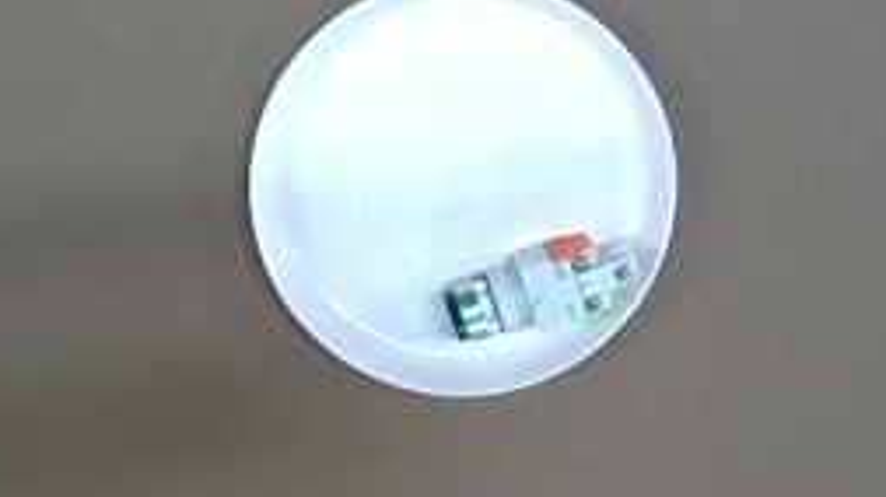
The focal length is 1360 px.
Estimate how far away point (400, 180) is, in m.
0.603
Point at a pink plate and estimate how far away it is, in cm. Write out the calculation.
Location: (404, 110)
Endpoints: (250, 187), (677, 187)
Size in pixels = 677 - 250 = 427 px
Real size ≈ 18.6 cm
Depth = focal length * real size / size in pixels = 1360 * 18.6 / 427 = 59.2 cm
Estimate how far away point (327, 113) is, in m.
0.599
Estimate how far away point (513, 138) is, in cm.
59.9
